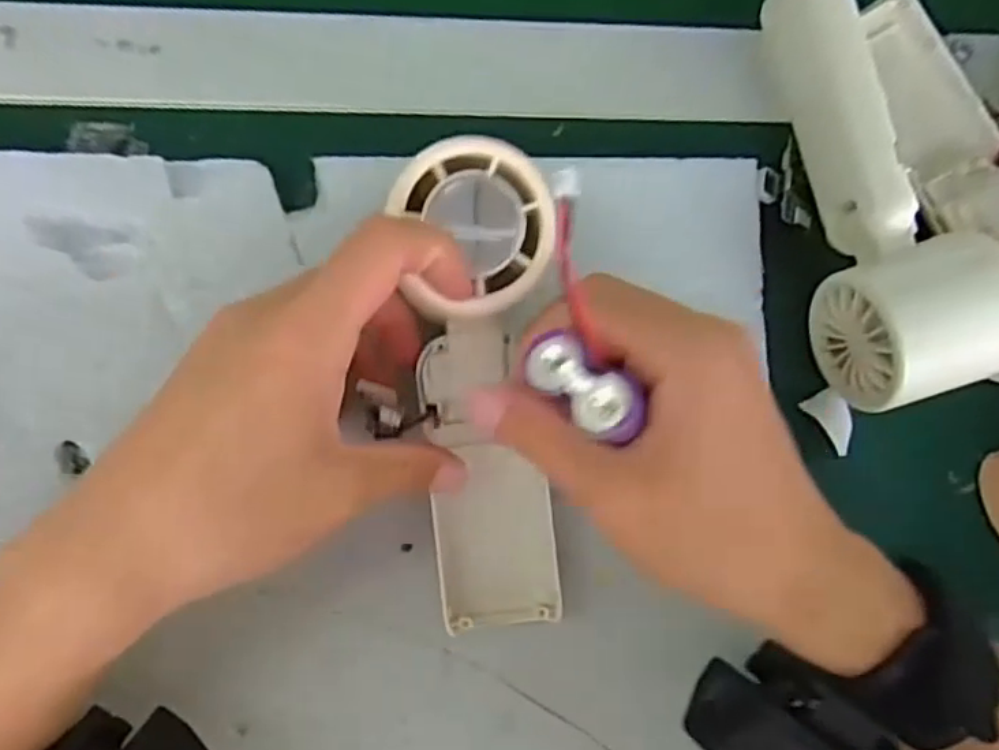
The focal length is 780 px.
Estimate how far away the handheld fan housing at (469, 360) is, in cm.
27.2
